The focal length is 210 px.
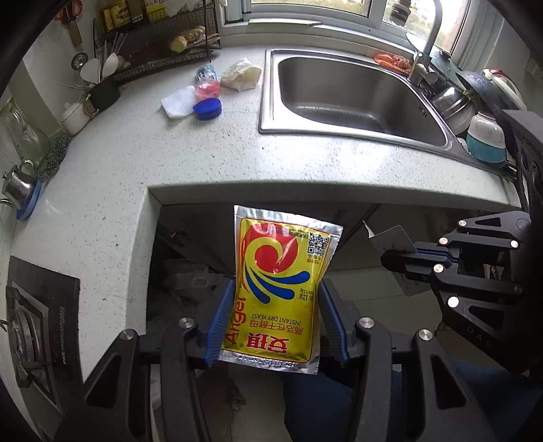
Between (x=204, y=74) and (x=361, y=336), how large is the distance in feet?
1.59

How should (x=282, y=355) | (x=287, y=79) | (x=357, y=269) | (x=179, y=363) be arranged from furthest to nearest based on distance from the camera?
(x=357, y=269) > (x=287, y=79) > (x=282, y=355) > (x=179, y=363)

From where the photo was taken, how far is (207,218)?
345mm

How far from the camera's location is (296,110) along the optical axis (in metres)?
0.56

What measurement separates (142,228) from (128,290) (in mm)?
80

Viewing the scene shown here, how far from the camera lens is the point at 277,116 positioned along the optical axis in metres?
0.29

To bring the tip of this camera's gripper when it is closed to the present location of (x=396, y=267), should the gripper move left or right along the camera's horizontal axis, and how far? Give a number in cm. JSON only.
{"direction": "right", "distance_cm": 8.3}

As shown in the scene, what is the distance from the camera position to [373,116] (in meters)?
0.56

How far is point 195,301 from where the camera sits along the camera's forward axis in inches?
26.89

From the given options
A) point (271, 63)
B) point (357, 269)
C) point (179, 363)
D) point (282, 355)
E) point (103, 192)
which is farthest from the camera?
point (357, 269)

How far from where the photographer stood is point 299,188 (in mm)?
248

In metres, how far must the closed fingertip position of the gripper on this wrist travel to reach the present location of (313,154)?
0.19

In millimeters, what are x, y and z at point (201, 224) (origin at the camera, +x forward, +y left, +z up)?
(371, 136, 6)

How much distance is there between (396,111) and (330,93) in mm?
213

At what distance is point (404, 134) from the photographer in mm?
471

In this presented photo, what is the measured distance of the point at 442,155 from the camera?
0.889ft

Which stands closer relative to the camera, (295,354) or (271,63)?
(295,354)

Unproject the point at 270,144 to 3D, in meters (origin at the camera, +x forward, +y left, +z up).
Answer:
(0.259, 0.005, 0.111)

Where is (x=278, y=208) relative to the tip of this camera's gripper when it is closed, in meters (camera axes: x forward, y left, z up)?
(0.179, -0.006, 0.065)

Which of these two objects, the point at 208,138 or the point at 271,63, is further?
the point at 271,63

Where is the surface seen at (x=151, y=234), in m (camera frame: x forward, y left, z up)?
(0.248, 0.168, -0.009)

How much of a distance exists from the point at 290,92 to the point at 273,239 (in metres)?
0.57

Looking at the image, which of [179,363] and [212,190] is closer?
[179,363]

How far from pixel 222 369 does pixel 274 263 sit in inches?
33.53

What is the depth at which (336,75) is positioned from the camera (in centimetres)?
46.5

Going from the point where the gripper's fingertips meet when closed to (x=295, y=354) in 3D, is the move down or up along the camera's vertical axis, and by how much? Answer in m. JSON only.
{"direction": "down", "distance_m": 0.038}

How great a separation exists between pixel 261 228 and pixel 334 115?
1.980 feet
